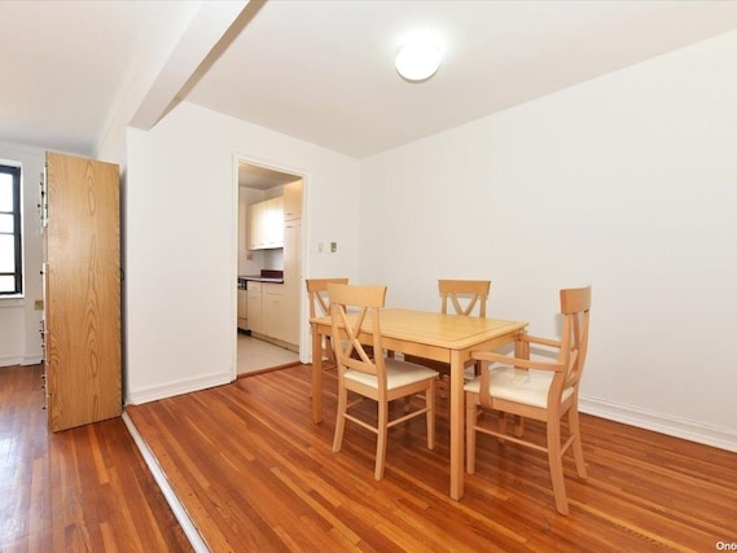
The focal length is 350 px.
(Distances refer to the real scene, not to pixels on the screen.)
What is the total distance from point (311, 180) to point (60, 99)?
2179mm

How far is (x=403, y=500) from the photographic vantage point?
5.29 feet

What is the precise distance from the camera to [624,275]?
2370mm

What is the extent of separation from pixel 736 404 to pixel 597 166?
5.61ft

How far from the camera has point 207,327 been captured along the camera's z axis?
3.09m

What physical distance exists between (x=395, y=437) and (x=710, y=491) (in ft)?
5.20

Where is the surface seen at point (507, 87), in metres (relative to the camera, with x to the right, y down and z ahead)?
(1.06, -1.44, 2.61)

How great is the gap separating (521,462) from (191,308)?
2.71m

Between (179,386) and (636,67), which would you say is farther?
(179,386)

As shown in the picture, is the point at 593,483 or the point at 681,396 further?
the point at 681,396

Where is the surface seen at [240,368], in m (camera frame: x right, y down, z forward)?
(-1.34, 0.96, 3.65)

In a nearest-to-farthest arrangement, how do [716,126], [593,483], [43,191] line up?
[593,483] < [716,126] < [43,191]

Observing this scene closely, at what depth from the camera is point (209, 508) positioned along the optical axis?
1568 mm

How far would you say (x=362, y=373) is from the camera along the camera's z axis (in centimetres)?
201

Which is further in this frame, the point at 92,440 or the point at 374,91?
the point at 374,91

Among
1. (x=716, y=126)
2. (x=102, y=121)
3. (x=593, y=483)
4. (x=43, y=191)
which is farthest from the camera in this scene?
(x=102, y=121)

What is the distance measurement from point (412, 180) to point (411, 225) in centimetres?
49

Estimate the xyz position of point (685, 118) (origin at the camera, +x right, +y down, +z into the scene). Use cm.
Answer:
(200, -99, 214)

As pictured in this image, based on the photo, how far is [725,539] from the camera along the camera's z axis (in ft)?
4.44

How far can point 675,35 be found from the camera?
6.61 ft

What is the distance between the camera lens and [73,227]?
2454 mm

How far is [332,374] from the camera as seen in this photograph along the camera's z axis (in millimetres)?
3384

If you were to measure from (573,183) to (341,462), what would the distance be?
2528mm
